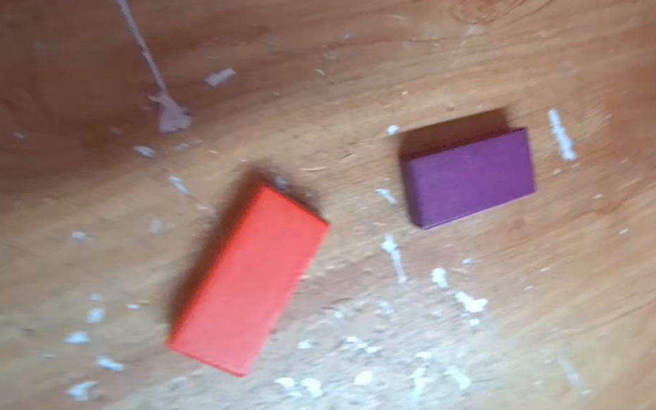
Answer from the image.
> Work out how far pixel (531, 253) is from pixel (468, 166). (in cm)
It comes to 6.3 centimeters.
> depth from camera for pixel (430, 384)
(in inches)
Its depth is about 8.4 inches.
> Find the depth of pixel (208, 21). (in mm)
175 millimeters from the camera.
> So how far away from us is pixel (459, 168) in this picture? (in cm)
Close to 18.9 centimeters.
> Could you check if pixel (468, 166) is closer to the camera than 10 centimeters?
no
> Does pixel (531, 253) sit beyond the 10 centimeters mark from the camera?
yes
